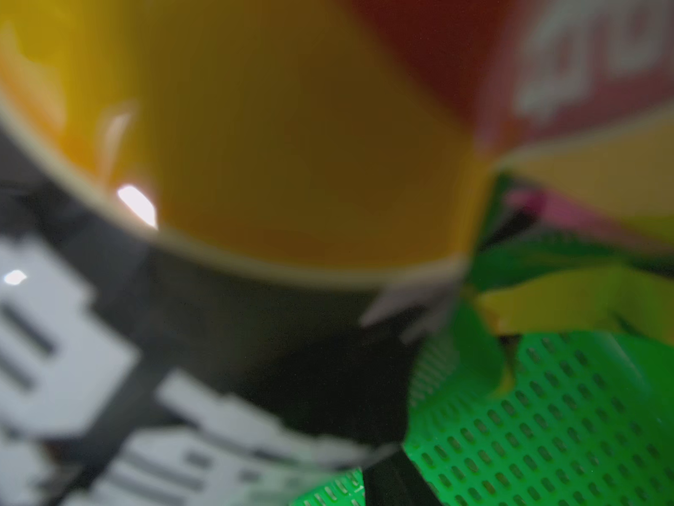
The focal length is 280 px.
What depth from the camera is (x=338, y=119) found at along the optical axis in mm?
34

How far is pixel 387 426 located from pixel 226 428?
0.026 m

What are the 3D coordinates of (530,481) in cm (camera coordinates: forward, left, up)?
(13.0, -8.3, -9.2)

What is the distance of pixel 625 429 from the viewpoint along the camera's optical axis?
0.419ft

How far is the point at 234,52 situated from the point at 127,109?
0.012 metres

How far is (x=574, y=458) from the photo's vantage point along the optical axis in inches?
5.08

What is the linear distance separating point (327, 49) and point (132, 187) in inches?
0.99

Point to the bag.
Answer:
(213, 350)

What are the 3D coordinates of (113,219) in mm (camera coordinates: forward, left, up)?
(28, 24, 3)

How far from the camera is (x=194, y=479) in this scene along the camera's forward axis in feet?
0.115

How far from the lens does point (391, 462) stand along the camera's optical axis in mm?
71

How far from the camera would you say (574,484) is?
129 millimetres

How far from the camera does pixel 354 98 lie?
3.4cm

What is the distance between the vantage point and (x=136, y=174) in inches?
1.10
